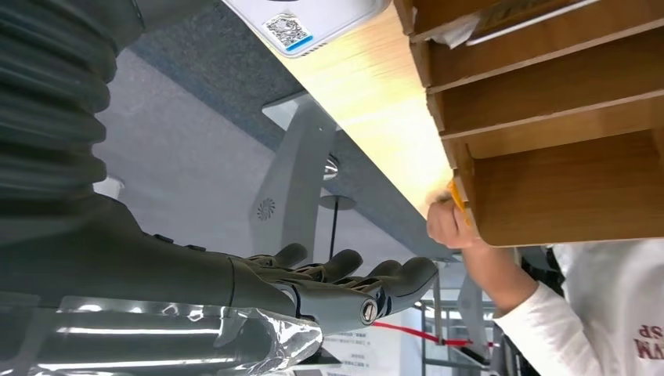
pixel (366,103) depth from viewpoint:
31.8 cm
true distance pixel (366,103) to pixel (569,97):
19.1 cm
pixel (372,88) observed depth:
30.0 cm
